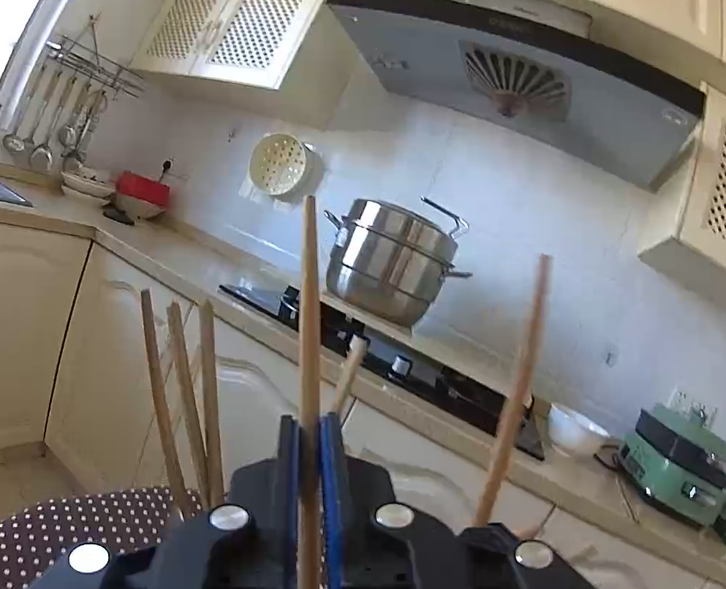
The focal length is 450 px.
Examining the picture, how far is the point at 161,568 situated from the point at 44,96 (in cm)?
170.1

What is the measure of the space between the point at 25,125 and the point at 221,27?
0.762 m

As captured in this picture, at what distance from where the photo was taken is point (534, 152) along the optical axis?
49.39 inches

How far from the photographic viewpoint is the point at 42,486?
978mm

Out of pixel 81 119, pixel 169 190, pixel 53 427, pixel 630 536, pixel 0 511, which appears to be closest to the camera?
pixel 630 536

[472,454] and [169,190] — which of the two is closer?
[472,454]

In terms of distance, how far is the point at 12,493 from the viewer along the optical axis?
87.4 centimetres

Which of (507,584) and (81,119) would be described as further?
(81,119)

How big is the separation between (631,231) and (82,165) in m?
1.849

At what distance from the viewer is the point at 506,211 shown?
4.186 feet

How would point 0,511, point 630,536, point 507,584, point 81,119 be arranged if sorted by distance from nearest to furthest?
point 507,584 → point 630,536 → point 0,511 → point 81,119

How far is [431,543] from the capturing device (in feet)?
0.232

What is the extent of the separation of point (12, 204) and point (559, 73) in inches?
52.63

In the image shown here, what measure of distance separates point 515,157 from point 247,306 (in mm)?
907

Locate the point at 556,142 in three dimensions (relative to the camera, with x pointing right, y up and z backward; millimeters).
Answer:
(586, 450, -1203)

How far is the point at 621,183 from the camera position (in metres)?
1.160

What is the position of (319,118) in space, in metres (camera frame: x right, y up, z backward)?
(-0.134, 0.593, -1.426)

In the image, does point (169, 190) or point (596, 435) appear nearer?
point (596, 435)

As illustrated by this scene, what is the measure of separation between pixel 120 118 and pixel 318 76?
0.833m

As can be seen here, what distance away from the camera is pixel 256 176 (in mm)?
1507

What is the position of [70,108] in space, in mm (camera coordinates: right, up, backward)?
(-1036, 703, -1284)

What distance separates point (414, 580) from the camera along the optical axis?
0.062 meters

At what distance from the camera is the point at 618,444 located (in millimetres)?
1082
